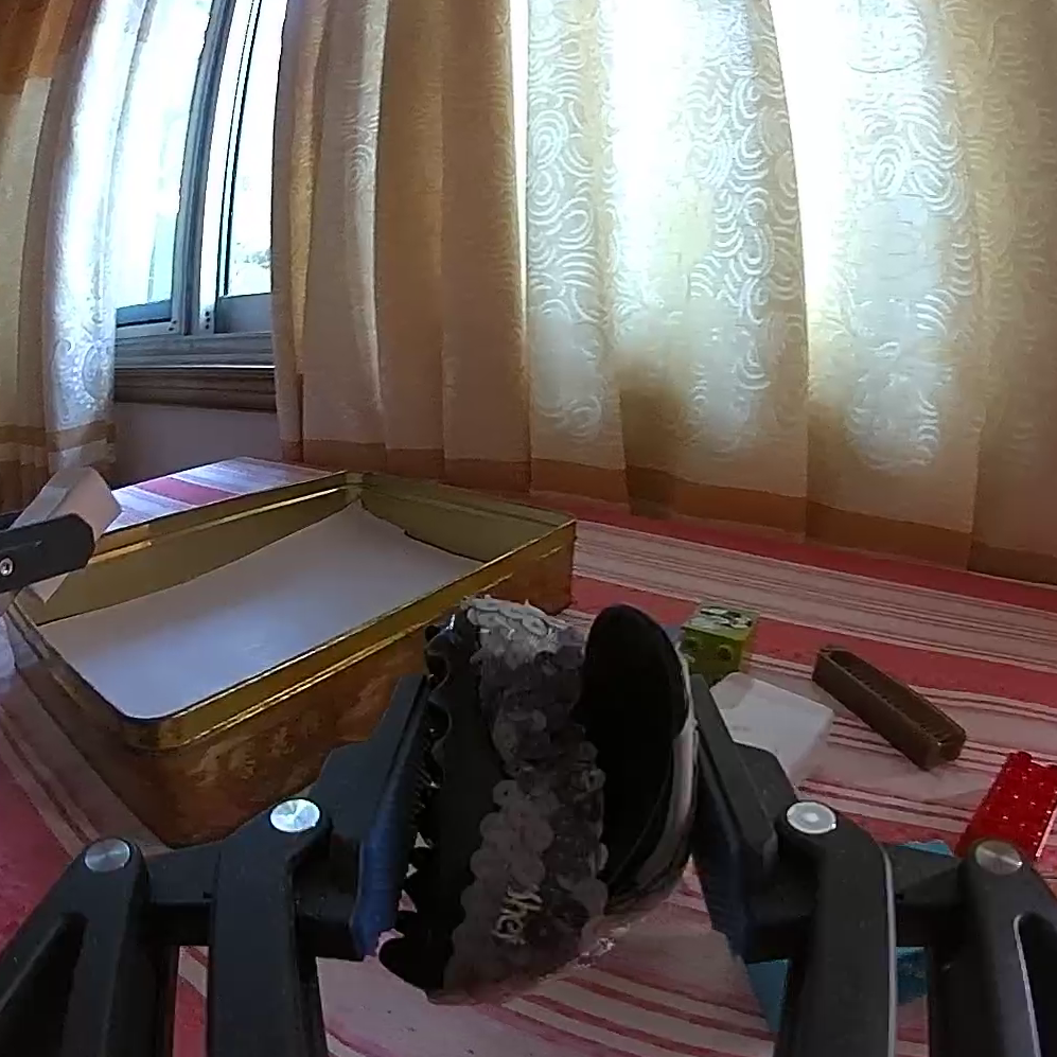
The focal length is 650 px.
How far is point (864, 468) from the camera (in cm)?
49.6
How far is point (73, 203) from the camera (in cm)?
70.0
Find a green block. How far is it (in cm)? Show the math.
Pixel: (719, 633)
Edge pixels: (682, 629), (746, 652)
Span in the image = √((746 − 682)² + (652 − 629)²) = 68 px
Physical span ≈ 3.2 cm
Depth = focal length × physical span / span in the image = 650 × 3.2 / 68 = 30.6 cm
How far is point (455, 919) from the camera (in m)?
0.074
